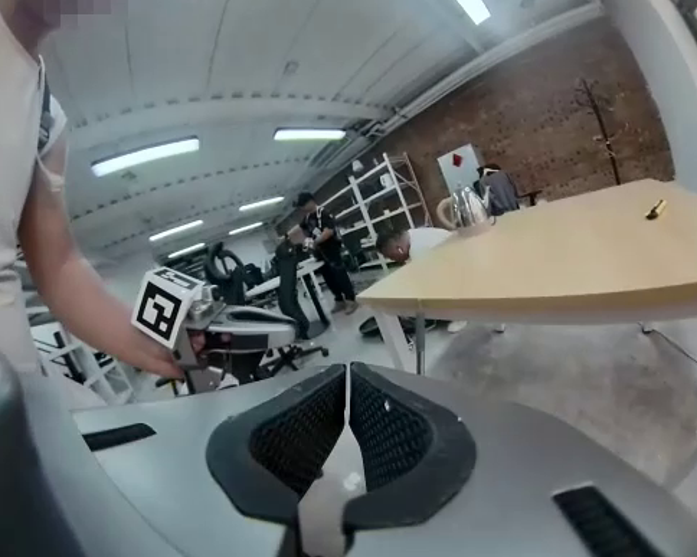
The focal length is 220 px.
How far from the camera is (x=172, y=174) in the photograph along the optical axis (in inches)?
92.73

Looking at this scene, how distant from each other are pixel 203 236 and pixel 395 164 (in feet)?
13.393

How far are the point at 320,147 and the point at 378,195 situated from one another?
4.462 ft

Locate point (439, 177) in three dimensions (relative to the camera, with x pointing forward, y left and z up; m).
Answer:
(3.024, -1.419, 1.542)

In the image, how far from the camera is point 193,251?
161.19 inches

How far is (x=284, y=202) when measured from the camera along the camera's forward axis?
4.790 meters

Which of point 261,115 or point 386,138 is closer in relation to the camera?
point 261,115

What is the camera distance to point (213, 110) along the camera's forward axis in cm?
161.9

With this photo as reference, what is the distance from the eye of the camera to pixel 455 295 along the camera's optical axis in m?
0.372

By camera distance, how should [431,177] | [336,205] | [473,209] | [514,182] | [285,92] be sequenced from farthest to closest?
1. [336,205]
2. [431,177]
3. [514,182]
4. [285,92]
5. [473,209]

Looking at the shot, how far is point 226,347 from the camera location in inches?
8.73

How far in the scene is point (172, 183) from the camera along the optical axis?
8.364 ft

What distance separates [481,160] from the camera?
2.302 meters

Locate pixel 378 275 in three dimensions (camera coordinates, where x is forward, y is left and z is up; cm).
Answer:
(365.2, -49.8, 4.5)

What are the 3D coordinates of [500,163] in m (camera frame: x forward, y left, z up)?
(2.327, -2.026, 1.498)

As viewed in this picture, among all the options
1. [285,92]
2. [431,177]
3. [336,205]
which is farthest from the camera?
[336,205]

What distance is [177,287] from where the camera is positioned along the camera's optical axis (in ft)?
0.656

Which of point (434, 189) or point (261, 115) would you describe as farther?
point (434, 189)

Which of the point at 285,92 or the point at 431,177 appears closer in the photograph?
the point at 285,92

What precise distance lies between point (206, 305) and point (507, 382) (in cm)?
116.4

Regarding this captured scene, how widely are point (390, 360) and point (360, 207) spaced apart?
2968 mm

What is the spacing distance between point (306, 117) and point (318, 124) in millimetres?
307

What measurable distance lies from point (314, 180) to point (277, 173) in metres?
1.121
